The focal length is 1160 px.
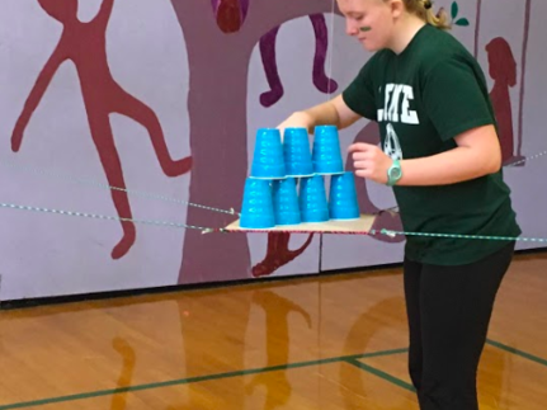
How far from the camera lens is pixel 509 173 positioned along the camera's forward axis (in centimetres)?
643

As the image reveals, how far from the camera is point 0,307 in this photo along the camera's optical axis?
5125mm

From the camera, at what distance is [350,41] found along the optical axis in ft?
18.9

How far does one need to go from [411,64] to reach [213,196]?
9.72 ft

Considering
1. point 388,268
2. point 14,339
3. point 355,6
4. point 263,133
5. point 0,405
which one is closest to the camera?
point 355,6

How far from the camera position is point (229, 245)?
18.3ft

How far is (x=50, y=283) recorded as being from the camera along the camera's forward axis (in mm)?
5205

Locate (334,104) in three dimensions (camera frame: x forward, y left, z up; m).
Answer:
(3.01, -0.16, 0.26)

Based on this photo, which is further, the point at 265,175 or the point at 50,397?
the point at 50,397

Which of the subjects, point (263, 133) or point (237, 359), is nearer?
point (263, 133)

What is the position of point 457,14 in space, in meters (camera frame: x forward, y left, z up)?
(6.11, -0.97, 1.00)

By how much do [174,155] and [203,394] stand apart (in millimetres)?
1660

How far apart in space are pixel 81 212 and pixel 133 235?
285 mm

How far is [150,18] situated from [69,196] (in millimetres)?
882

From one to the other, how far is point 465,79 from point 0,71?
2.93 metres

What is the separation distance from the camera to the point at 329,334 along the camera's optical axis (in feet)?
15.8

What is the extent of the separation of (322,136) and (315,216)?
220 millimetres

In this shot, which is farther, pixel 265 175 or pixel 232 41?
pixel 232 41

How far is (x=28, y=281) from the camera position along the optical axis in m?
5.16

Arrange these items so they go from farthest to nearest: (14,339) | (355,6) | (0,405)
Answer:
(14,339) → (0,405) → (355,6)

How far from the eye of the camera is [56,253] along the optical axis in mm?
5193

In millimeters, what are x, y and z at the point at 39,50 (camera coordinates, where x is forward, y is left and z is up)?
(5033, 1010, 670)

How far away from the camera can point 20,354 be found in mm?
4452
